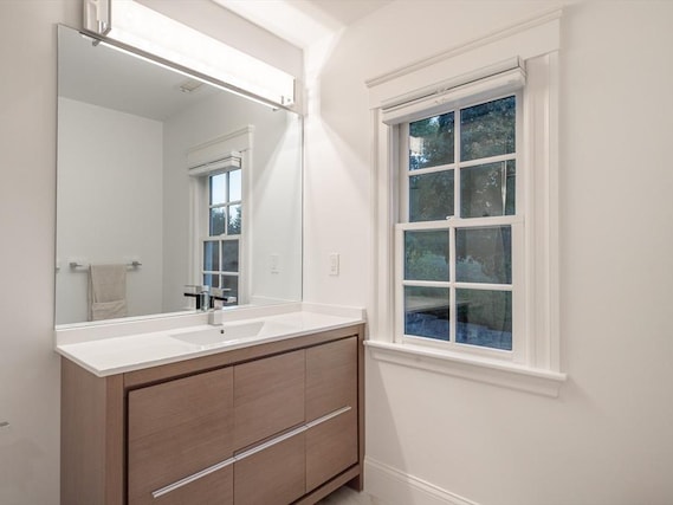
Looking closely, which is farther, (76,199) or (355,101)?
(355,101)

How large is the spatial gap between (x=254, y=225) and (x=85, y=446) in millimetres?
1347

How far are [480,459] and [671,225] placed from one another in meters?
1.17

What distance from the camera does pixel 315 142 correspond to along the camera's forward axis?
2411 mm

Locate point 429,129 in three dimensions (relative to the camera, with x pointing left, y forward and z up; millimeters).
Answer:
(-464, 1963, 615)

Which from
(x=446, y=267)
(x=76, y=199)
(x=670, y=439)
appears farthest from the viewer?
(x=446, y=267)

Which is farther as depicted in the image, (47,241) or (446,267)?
(446,267)

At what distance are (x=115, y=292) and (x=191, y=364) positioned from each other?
24.4 inches

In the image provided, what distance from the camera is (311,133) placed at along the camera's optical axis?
2.43 meters

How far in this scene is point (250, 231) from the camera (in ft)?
7.46

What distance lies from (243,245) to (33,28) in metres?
1.29

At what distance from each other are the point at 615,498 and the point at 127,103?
2.53 meters

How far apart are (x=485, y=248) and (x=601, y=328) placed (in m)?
0.52

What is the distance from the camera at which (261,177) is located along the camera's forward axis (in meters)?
2.33

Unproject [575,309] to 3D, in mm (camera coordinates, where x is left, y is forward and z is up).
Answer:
(-900, 1505, -215)

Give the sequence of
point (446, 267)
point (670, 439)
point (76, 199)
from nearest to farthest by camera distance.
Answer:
point (670, 439)
point (76, 199)
point (446, 267)

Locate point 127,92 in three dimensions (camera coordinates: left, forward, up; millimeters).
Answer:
(966, 1753, 735)

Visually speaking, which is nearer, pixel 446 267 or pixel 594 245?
pixel 594 245

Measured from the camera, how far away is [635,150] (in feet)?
4.57

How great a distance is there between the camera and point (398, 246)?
6.74 ft

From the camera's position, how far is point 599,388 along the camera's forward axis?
4.77 ft

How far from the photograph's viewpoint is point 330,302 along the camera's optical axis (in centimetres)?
231

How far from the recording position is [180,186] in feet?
6.37
